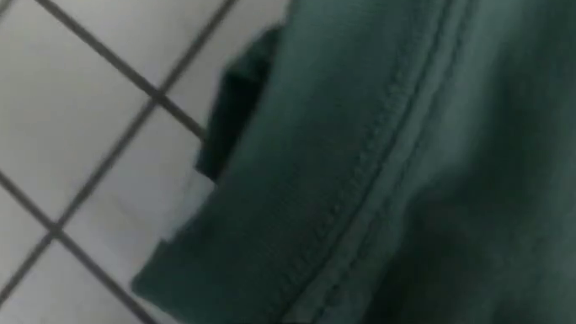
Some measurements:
(1) I'd like the distance from the camera to the point at 347,253.
Options: 15.7 centimeters | 24.2 centimeters
Solution: 15.7 centimeters
(2) which is deeper the point at 568,271 or the point at 92,77
Options: the point at 568,271 | the point at 92,77
Solution: the point at 92,77
(3) is the point at 301,112 closer than 9 centimeters to the camera
Options: Yes | No
Solution: No
(4) Tell me the distance between the camera and the point at 297,28.
Options: 27.2 centimeters | 16.0 centimeters
Solution: 16.0 centimeters
(5) Between the point at 48,48 and the point at 347,253, how far is it?
Options: 43.9 centimeters | 9.3 centimeters | 20.2 centimeters | 95.4 centimeters
Solution: 9.3 centimeters
(6) What's the distance between the point at 92,77 and the point at 301,112?
Options: 10.3 centimeters | 5.9 centimeters | 3.3 centimeters
Solution: 5.9 centimeters
(7) From this vantage point, how far off is the point at 511,256?
Options: 7.3 centimeters | 1.6 centimeters | 15.5 centimeters | 3.4 centimeters
Solution: 15.5 centimeters
